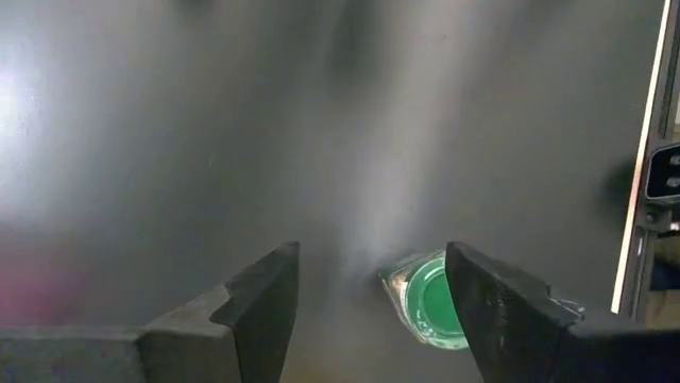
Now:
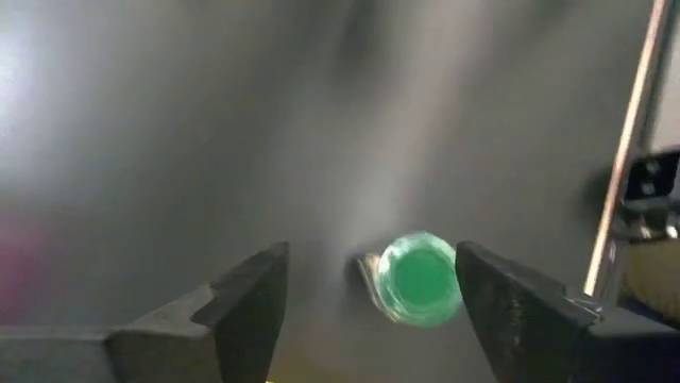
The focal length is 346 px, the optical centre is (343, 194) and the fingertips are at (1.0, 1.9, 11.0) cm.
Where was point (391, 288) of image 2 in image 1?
[419, 312]
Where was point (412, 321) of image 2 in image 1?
[442, 345]
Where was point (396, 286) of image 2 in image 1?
[425, 311]
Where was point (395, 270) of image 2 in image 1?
[422, 295]
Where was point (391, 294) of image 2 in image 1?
[419, 317]
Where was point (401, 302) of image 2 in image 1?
[429, 326]
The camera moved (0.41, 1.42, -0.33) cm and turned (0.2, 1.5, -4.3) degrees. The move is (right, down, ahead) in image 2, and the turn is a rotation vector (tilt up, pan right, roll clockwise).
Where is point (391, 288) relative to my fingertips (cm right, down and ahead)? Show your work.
In image 1: (419, 312)
Lens distortion: small
Without the rotation = (419, 312) rotated by (-0.2, -1.5, 4.3) degrees = (401, 318)
Disparity in y = 318 - 288 = 30 px
Pixels from centre = 318 - 194 = 124 px
Depth = (focal length · move down - pixels from centre · move ahead) / disparity = (346 · 1.42 - 124 · (-0.33)) / 30 = (491.32 - (-40.92)) / 30 = 532.24 / 30 = 17.7 cm
Right of the camera = (x - centre x) · depth / focal length = (391 - 343) · 17.7 / 346 = 2.5 cm
Down from the camera = (y - centre y) · depth / focal length = (288 - 194) · 17.7 / 346 = 4.8 cm
From the fingertips = (right, down, depth) - fingertips = (2.5, 4.8, 17.7) - (1.0, 1.9, 11.0) = (1.5, 2.9, 6.7) cm
Would closing now pinch that exact spot? no
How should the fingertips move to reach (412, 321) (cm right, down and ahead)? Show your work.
In image 1: (442, 345)
Lens distortion: small
Without the rotation = (442, 345) rotated by (-0.2, -1.5, 4.3) degrees = (421, 352)
Disparity in y = 352 - 321 = 31 px
Pixels from centre = 352 - 194 = 158 px
Depth = (focal length · move down - pixels from centre · move ahead) / disparity = (346 · 1.42 - 158 · (-0.33)) / 31 = (491.32 - (-52.14)) / 31 = 543.46 / 31 = 17.5 cm
Right of the camera = (x - centre x) · depth / focal length = (412 - 343) · 17.5 / 346 = 3.5 cm
Down from the camera = (y - centre y) · depth / focal length = (321 - 194) · 17.5 / 346 = 6.4 cm
From the fingertips = (right, down, depth) - fingertips = (3.5, 6.4, 17.5) - (1.0, 1.9, 11.0) = (2.5, 4.5, 6.5) cm
Would closing now pinch that exact spot? no
